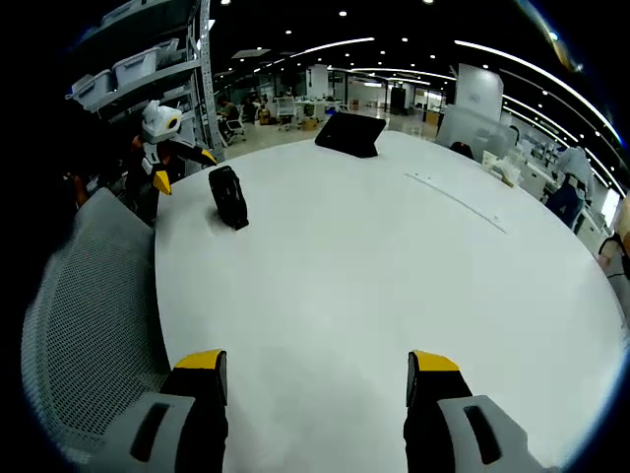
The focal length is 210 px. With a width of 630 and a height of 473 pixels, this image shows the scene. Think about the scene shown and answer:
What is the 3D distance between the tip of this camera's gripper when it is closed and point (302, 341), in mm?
70

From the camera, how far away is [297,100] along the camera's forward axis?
3.77 m

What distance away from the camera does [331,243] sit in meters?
0.29

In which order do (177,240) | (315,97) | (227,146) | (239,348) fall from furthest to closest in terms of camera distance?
(315,97), (227,146), (177,240), (239,348)

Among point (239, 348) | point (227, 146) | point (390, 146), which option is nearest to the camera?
point (239, 348)

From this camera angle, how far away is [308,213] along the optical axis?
344 mm

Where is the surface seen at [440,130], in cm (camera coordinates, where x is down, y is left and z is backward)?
(-67.8, -70.2, -88.4)

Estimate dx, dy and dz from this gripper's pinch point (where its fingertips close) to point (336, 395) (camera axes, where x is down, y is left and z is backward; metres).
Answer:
(0.064, -0.013, -0.023)

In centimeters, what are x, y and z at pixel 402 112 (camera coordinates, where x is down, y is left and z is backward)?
(-397.4, -247.5, -470.1)

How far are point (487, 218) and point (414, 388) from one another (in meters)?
0.46

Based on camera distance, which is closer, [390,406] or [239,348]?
[390,406]

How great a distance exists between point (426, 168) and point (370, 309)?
521mm

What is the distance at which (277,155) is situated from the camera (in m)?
0.59

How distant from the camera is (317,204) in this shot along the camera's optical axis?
1.194 ft

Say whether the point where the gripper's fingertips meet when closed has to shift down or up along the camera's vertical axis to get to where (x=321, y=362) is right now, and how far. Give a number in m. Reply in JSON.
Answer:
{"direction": "down", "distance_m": 0.041}

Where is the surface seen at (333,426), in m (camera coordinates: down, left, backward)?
(0.146, -0.014, -0.127)

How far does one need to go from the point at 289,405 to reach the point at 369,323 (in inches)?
4.42

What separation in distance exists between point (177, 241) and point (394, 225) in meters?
0.37

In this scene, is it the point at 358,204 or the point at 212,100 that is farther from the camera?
the point at 212,100

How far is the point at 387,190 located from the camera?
1.342 feet

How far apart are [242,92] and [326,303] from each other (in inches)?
244.20

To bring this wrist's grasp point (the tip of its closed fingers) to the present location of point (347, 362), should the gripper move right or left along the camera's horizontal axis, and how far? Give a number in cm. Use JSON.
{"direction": "right", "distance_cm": 2.5}

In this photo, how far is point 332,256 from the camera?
27.0cm

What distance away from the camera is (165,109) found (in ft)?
0.78

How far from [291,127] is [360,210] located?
430.3 centimetres

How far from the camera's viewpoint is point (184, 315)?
0.20 m
